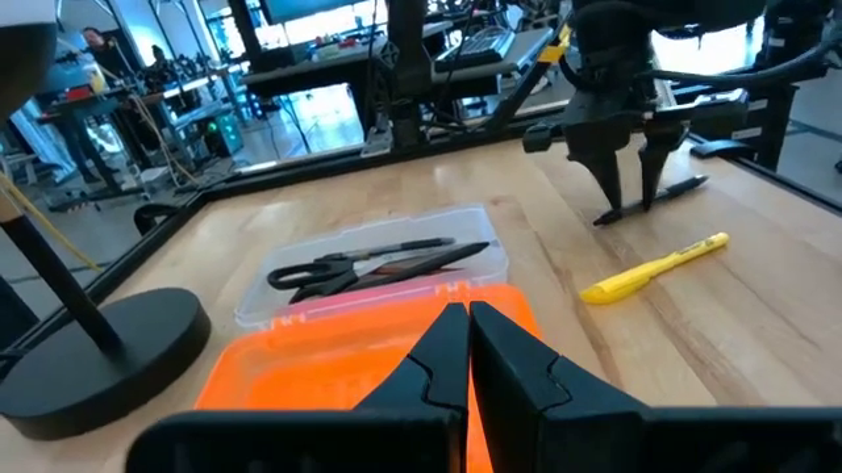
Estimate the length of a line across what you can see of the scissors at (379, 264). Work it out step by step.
Physical size ≈ 20.4 cm
Edge pixels: (272, 286), (488, 243)
Apparent size = √((488 − 272)² + (286 − 243)²) = 220 px
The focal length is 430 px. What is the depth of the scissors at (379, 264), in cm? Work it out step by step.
Depth = focal length × physical size ÷ apparent size = 430 × 20.4 ÷ 220 = 39.9 cm
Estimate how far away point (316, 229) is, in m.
0.551
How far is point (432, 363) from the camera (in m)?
0.072
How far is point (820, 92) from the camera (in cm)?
255.0
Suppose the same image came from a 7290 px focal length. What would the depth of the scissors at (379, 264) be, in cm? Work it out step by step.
Depth = focal length × physical size ÷ apparent size = 7290 × 20.4 ÷ 220 = 676.0 cm
